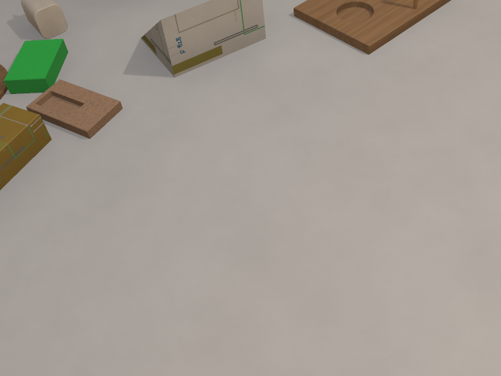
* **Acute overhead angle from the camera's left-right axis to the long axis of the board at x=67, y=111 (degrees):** 32
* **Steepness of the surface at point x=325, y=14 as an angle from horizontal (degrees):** 0
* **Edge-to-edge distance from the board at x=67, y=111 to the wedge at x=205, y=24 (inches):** 2
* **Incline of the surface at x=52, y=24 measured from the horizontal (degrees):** 90
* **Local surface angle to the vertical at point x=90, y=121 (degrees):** 90
